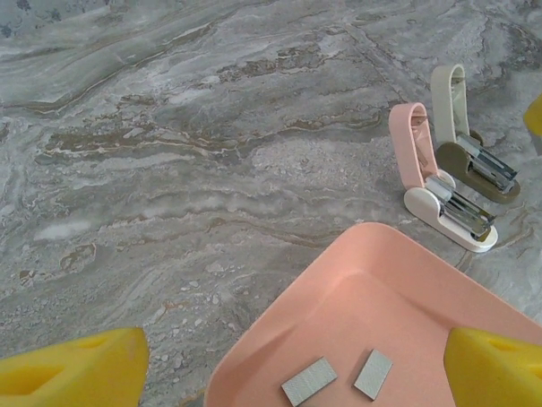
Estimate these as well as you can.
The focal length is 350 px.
Q1. Tell me how the hand must move, in its own frame, to be at the cream stapler near x=469, y=143. Tell me briefly.
A1. 133mm right, 6mm up and 197mm forward from the fingertips.

Q2. Along the approach direction, how far is the staples near x=309, y=380 past the fingertips? Tell me briefly.
A2. Roughly 55mm ahead of the tips.

Q3. From the jaws, how far left or right is the tray near x=402, y=297? Tell me briefly.
A3. From here, 65mm right.

Q4. Work out how much the end effector should move sideways and vertically to point at the staples near x=309, y=380. Tell me briefly.
A4. Move 7mm right and 80mm down.

Q5. For alignment with the pink stapler near x=440, y=193, what lateral step should the arm take? Tell me briefly.
A5. It comes to 99mm right.

Q6. Moving forward 300mm along where it's aimed, does the hand stay short of the pink stapler near x=440, y=193? Yes or no?
A6. no

Q7. Tell me how much farther the gripper must advance to line up with the tray near x=402, y=297. Tell me briefly.
A7. Roughly 102mm ahead of the tips.

